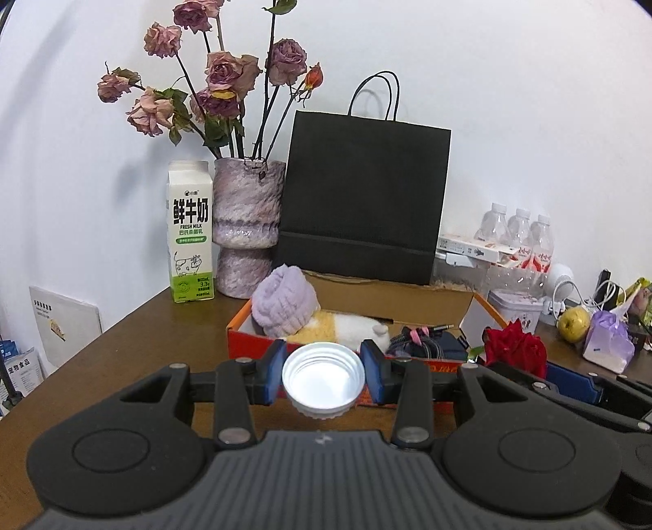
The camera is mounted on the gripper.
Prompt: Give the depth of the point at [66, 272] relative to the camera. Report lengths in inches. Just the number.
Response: 26.7

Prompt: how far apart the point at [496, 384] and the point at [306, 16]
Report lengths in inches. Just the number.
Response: 27.1

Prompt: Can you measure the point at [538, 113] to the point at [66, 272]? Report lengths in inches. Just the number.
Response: 52.0

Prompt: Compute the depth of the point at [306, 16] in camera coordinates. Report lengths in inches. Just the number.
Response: 18.2

